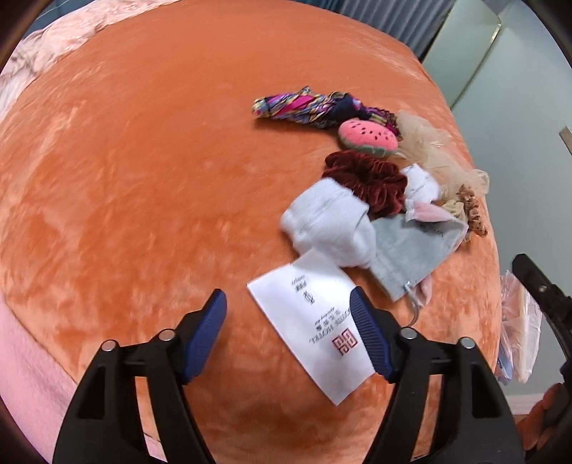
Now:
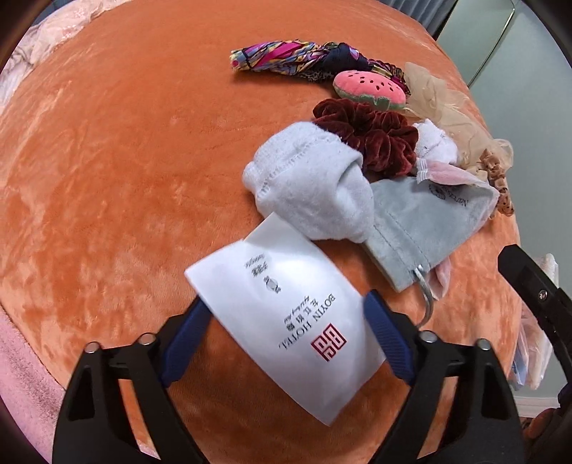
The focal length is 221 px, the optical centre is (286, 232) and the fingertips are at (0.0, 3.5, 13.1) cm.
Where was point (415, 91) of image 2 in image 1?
[406, 135]
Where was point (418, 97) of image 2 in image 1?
[408, 141]
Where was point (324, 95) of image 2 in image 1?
[331, 143]
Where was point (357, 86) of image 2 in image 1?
[359, 137]
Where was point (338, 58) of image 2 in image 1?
[343, 109]
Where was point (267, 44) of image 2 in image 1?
[286, 96]
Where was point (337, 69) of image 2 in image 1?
[342, 118]
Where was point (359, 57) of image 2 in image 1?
[360, 108]
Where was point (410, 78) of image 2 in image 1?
[402, 124]
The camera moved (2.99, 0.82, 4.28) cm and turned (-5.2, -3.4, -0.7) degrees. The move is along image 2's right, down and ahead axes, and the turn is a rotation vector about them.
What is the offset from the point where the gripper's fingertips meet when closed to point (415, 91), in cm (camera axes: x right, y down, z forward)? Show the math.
Same point in image 1: (406, 135)
Lens distortion: too large to triangulate
Depth by eye ≈ 15.5 cm
Right of the camera ≈ 12.7 cm
Down from the camera ≈ -13.8 cm
From the fingertips = (right, down, depth) − fingertips = (12.7, -13.8, 15.5) − (0.0, 3.5, 13.1) = (12.7, -17.3, 2.4) cm
If I closed now, would that point be between the fingertips? no
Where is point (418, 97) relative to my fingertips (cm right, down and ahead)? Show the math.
Same point in image 1: (408, 141)
Lens distortion: too large to triangulate
Depth by eye ≈ 15.8 cm
Right of the camera ≈ 13.0 cm
Down from the camera ≈ -13.3 cm
From the fingertips = (right, down, depth) − fingertips = (13.0, -13.3, 15.8) − (0.0, 3.5, 13.1) = (13.0, -16.8, 2.7) cm
If I closed now, would that point be between the fingertips? no
